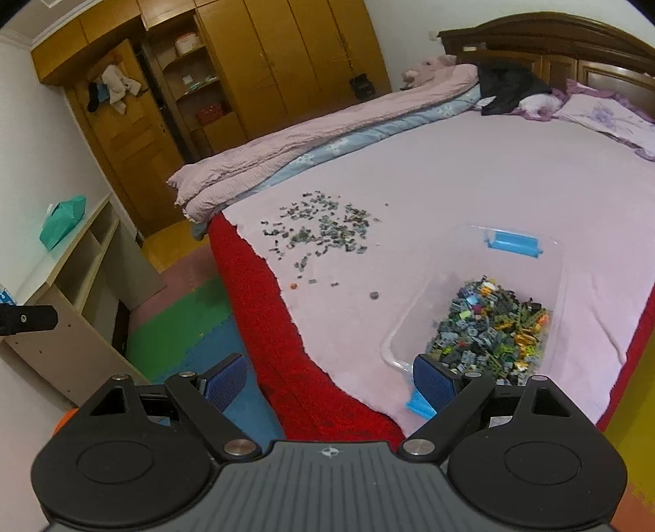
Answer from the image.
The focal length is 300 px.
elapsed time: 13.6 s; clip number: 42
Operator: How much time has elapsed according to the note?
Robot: 13.6 s
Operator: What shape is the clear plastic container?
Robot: It is roughly rectangular with rounded corners.
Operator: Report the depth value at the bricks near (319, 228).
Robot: roughly 34.0in
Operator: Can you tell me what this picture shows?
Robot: A bedroom seen from above a black gripper, with a clear container of small colourful toy bricks and a scattered pile of grey-green pieces on a bed.
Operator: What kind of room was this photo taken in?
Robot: It was taken in a bedroom with tall wooden wardrobes along the wall.
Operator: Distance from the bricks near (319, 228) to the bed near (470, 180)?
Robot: roughly 19.8in
